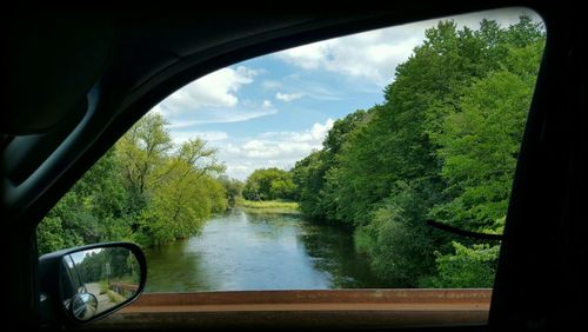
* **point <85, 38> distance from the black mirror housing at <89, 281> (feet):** 1.6
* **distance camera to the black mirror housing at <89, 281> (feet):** 4.5
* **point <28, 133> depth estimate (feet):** 4.3
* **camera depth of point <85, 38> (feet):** 4.3
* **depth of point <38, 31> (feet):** 4.3
